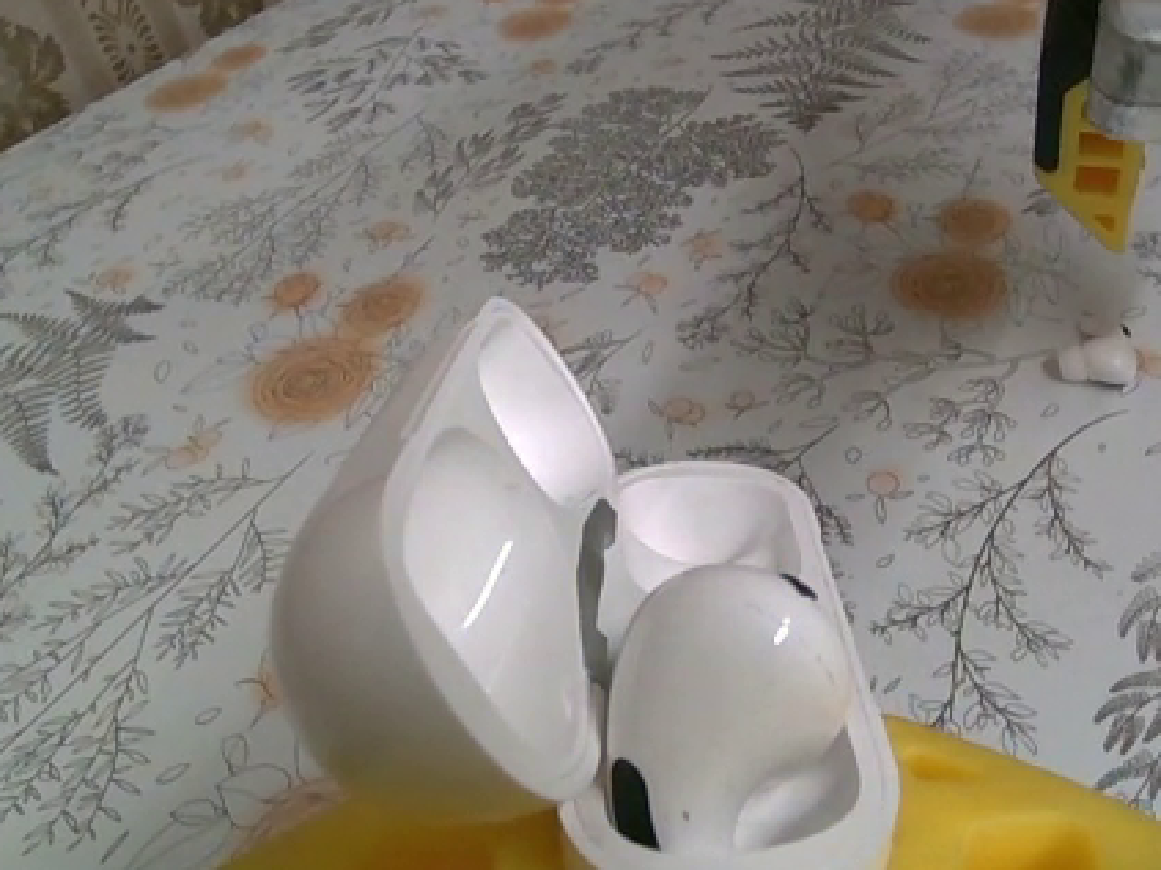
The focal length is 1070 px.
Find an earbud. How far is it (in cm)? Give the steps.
Location: (734, 682)
Opposite edges: (610, 708), (849, 708)
Size in the image = 849 - 610 = 239 px
True size ~ 1.5 cm
Depth = focal length * true size / size in the image = 1070 * 1.5 / 239 = 6.7 cm
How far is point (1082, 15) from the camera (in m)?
0.24
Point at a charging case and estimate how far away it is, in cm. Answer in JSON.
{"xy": [429, 635], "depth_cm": 5.4}
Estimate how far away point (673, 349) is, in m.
0.36
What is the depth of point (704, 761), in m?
0.06
